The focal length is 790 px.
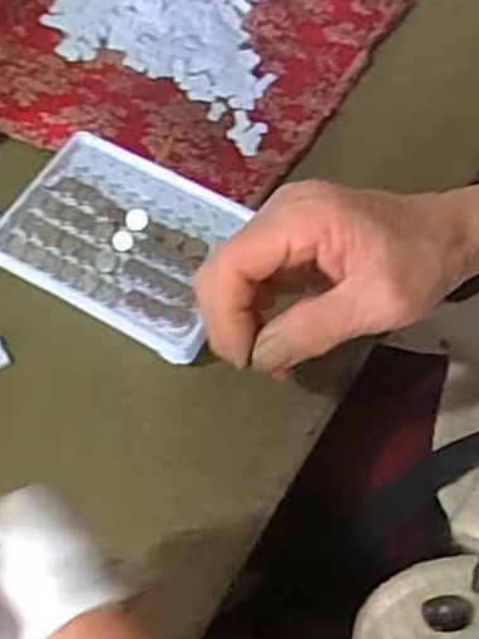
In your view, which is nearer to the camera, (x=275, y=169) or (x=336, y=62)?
(x=275, y=169)

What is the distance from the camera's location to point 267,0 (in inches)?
21.62

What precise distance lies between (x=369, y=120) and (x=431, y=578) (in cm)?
29.0

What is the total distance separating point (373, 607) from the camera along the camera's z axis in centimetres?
38.9

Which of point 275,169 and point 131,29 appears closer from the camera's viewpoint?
point 275,169

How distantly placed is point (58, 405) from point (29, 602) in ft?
0.661

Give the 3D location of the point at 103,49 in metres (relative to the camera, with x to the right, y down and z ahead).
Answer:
(-0.091, -0.181, 0.528)

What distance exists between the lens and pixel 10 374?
1.360ft

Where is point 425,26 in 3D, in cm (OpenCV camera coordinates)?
(13.2, -20.8, 56.9)

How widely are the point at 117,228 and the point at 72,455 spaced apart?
12.4 cm

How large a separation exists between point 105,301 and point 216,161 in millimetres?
129

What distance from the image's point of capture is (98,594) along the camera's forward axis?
8.55 inches

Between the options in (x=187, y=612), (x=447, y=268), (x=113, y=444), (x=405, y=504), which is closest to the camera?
(x=447, y=268)

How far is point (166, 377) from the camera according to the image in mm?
416

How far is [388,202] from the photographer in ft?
1.067

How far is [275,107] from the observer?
1.673 ft

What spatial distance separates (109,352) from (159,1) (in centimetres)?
26.4

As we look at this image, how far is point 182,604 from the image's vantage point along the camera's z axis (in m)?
0.357

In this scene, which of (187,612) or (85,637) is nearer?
(85,637)

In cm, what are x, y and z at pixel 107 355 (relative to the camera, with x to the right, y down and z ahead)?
(-7.1, 1.9, 42.3)

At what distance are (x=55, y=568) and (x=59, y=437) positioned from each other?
0.185 meters

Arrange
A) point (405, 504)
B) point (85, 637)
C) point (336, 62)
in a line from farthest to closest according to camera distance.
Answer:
point (336, 62) → point (405, 504) → point (85, 637)

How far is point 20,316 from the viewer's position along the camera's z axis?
1.410ft
